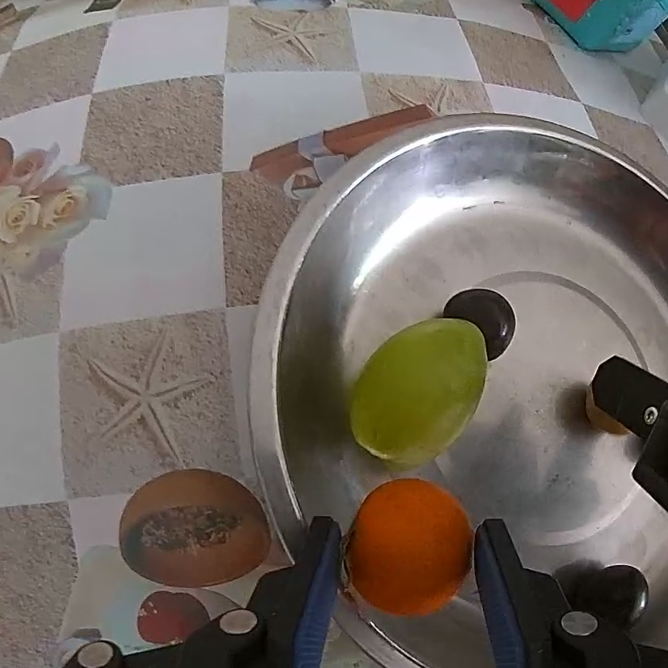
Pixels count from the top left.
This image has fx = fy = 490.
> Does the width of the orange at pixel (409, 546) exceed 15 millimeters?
Yes
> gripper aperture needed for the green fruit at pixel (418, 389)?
About 36 millimeters.
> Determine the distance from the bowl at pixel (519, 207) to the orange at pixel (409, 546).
I'd say 158 millimeters.
